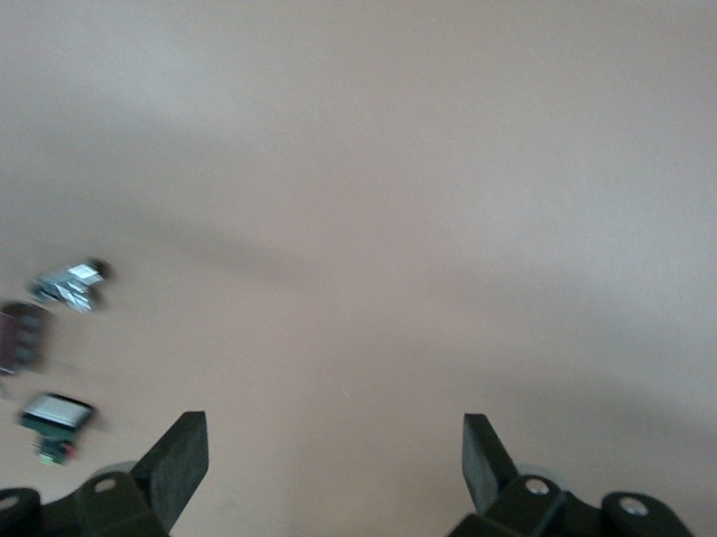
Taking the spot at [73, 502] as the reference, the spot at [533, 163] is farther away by 26.2cm.
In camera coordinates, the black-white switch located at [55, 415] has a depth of 38.9cm.
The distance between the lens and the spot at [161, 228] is 37.6cm.
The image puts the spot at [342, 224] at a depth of 37.5cm.
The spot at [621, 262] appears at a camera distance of 38.0cm.
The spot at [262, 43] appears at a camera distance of 34.5cm.
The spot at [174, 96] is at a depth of 35.4cm.
